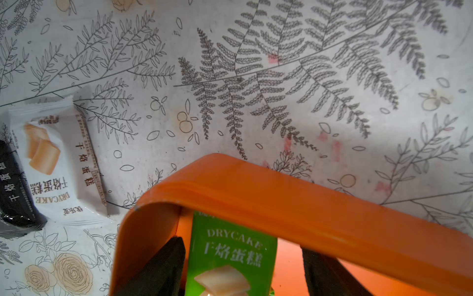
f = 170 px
If the white packet seen at x=53, y=145 were in the middle of the frame, which direction, right or left, would the camera turn to put the green packet seen at x=232, y=254 there instead?
A. left B. right
=> B. right
If a robot used the white packet seen at x=53, y=145's position as its estimate of where the green packet seen at x=232, y=254 is, which way would that estimate be off in the image, right or left?
A. left B. right
=> A. left
